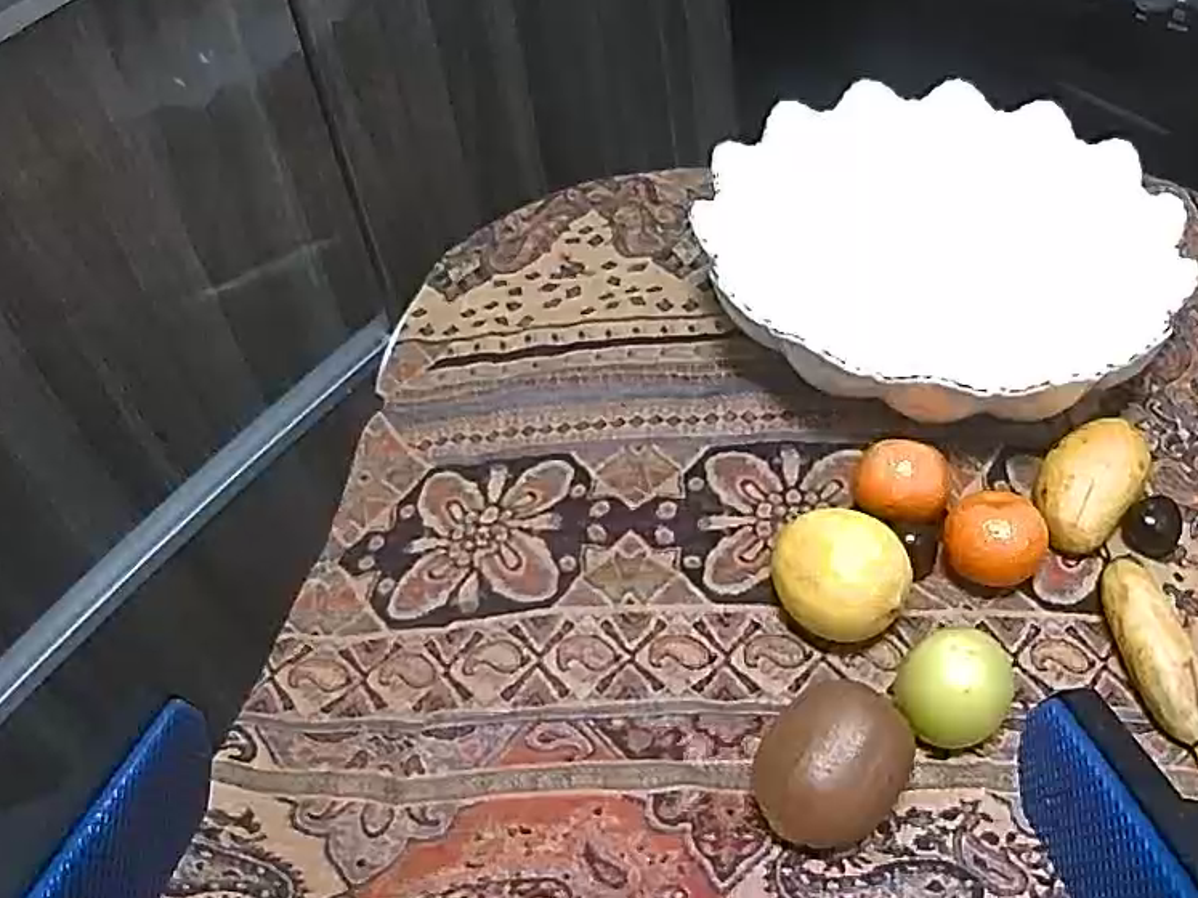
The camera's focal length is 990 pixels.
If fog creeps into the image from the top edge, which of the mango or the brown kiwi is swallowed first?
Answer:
the mango
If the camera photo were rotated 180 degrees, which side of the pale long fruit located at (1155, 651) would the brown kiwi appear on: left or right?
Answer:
right
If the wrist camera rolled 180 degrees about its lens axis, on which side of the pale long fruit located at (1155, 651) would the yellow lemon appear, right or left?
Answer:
right
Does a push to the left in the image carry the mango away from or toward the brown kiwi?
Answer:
toward
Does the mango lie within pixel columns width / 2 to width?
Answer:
yes
